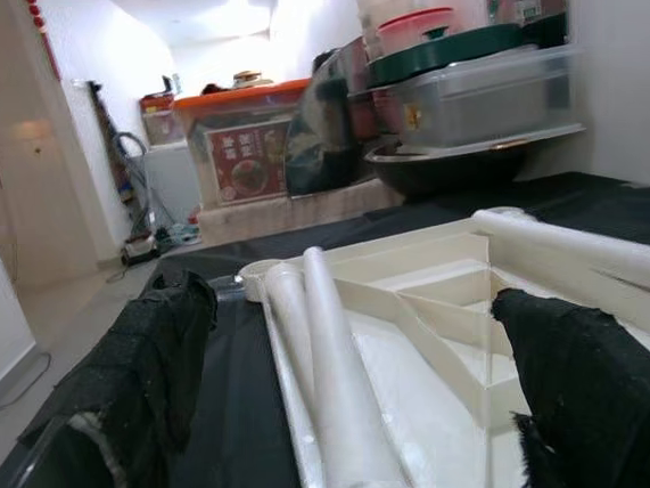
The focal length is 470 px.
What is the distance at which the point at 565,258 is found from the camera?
1.549 ft

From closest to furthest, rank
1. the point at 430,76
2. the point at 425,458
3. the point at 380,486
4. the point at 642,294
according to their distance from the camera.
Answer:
the point at 380,486
the point at 425,458
the point at 642,294
the point at 430,76

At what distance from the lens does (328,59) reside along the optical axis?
4.027ft

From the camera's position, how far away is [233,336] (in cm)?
49.9

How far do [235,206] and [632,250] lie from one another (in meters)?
0.986

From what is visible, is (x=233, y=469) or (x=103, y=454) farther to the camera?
(x=233, y=469)

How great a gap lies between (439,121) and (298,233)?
0.338 m

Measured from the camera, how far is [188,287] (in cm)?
9.7

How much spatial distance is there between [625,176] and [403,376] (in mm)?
688

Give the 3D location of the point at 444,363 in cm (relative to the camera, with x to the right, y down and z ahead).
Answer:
(9.3, 9.3, 35.9)

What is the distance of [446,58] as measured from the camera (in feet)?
2.816

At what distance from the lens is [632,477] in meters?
0.064

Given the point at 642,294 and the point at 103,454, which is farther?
the point at 642,294

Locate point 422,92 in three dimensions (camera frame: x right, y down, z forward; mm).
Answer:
(190, -293, 889)

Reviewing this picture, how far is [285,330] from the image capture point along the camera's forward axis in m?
0.428

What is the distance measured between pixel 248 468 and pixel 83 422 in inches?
11.00

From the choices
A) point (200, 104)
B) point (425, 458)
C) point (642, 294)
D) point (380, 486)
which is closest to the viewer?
point (380, 486)

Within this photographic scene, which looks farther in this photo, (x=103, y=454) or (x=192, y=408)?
(x=192, y=408)

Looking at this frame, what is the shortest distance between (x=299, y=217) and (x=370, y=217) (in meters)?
0.393

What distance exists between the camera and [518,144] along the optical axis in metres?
0.832

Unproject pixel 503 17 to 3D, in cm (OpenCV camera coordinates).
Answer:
(39.8, -50.4, 101.4)

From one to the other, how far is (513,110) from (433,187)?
0.206 meters

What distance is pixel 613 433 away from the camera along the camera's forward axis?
0.067 metres
